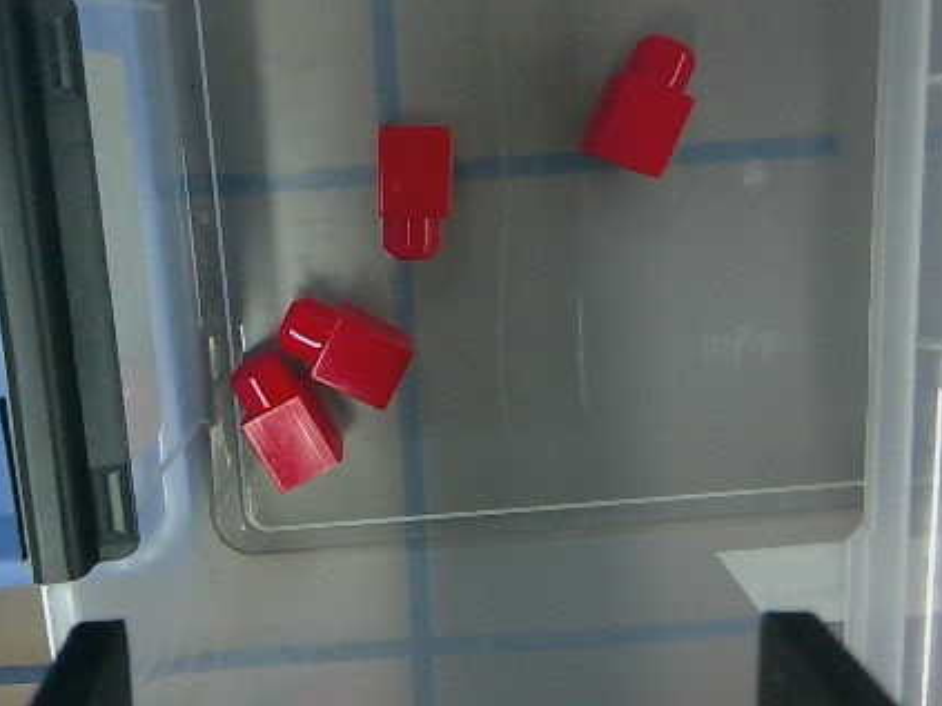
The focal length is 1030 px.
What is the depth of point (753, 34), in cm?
45.3
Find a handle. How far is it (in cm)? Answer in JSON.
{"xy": [12, 38], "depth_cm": 28.8}
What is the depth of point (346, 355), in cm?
43.9
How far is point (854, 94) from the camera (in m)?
0.458
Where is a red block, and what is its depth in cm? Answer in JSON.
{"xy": [359, 353], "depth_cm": 44.0}
